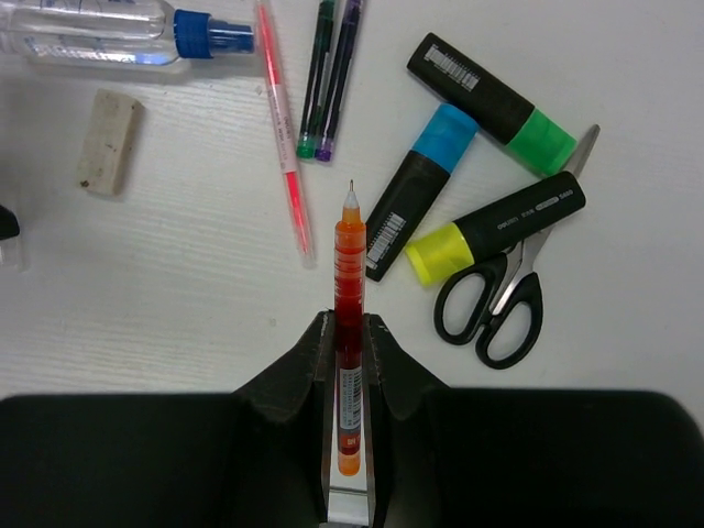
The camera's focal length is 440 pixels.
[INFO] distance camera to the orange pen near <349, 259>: 13.1 cm.
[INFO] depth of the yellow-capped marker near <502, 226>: 24.0 cm.
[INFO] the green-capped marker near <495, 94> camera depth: 23.7 cm.
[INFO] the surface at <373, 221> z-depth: 24.2 cm.
